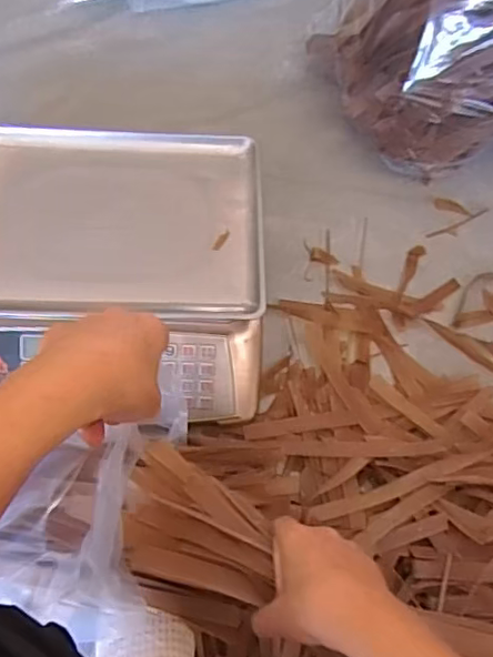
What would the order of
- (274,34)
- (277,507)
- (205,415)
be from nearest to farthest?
1. (277,507)
2. (205,415)
3. (274,34)

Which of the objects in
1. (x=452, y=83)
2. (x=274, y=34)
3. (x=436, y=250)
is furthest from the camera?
(x=274, y=34)

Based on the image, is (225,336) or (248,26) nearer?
(225,336)

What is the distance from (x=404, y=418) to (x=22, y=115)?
25.46 inches

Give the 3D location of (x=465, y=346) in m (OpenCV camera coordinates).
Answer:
(0.263, 0.022, 0.777)

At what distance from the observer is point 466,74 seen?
2.475ft

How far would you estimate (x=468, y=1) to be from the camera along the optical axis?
2.365 ft

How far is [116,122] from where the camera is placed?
2.915ft

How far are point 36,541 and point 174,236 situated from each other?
0.363 m

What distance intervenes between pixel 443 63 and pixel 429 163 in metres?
0.133

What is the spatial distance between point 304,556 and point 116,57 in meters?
0.772

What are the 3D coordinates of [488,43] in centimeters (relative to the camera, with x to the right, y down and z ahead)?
(27.1, -32.0, 73.1)

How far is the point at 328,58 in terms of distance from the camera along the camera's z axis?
862mm

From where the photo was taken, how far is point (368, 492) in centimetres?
68.7

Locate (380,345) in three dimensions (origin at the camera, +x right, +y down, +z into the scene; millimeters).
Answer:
(160, 21, 773)

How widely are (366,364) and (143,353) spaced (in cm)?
46.0

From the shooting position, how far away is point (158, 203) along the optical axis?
2.347ft

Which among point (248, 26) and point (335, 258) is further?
point (248, 26)

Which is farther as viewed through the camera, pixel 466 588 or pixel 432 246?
pixel 432 246

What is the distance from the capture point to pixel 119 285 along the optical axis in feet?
2.237

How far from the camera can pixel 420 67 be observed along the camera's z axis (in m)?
0.770

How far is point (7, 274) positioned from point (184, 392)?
0.224 m

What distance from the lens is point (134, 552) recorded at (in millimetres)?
449
